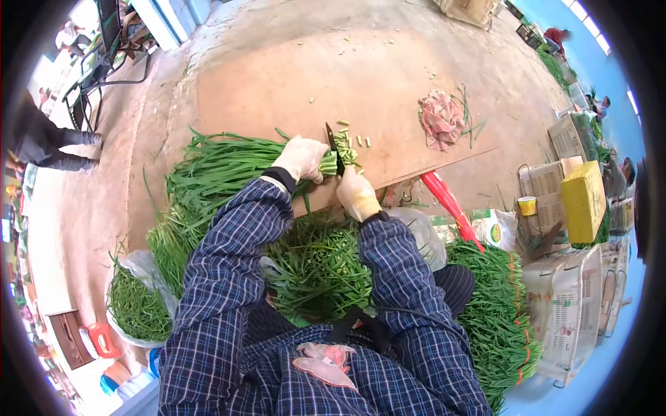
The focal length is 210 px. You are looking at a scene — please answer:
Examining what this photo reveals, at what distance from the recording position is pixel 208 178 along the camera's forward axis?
1.474 feet

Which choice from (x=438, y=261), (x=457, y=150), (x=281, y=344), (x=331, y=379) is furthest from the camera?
(x=438, y=261)

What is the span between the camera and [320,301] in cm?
60.0

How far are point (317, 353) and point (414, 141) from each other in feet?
1.760

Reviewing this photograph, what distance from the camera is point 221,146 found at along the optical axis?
1.573 feet

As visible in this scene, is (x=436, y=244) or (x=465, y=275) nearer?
(x=465, y=275)

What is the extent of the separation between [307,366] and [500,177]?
138.7cm

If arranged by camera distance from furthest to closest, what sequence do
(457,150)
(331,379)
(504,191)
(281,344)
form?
(504,191) > (457,150) > (281,344) > (331,379)

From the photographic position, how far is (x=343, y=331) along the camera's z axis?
412mm

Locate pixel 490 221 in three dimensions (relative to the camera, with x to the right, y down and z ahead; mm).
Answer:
(895, 63, 914)

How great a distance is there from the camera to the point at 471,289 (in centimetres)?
38.5

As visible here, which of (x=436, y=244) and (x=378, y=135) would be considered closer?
(x=378, y=135)

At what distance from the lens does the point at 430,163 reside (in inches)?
20.23

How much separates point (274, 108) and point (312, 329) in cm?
56.6

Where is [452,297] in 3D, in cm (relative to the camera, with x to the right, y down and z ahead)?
(27.5, 19.2, 38.0)

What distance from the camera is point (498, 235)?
0.928 metres

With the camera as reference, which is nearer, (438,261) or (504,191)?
(438,261)

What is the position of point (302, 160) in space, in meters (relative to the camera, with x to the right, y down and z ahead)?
(-0.047, -0.094, 0.396)

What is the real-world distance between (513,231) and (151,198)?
2.083m

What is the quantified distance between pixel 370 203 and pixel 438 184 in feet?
0.896

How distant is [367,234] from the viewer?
363 mm

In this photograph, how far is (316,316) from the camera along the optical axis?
59.6 cm

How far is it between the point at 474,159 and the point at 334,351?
118.8 centimetres
